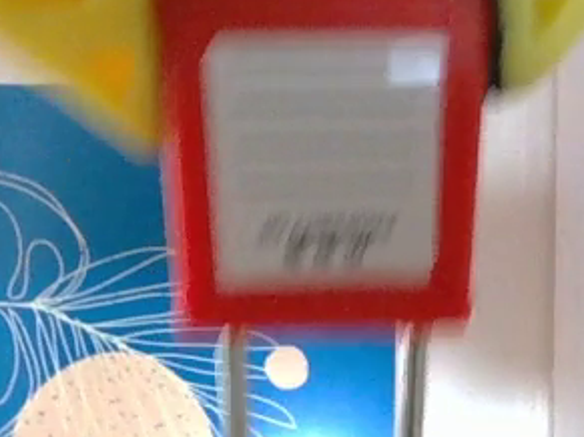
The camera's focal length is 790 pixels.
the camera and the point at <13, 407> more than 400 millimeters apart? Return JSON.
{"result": true}
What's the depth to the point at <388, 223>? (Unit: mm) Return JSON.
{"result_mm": 96}
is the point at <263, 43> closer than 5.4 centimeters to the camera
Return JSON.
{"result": false}
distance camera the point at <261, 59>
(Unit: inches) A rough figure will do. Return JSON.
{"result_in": 3}
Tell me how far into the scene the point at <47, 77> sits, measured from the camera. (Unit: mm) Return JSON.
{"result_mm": 88}
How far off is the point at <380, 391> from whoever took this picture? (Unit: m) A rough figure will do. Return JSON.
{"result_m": 0.64}
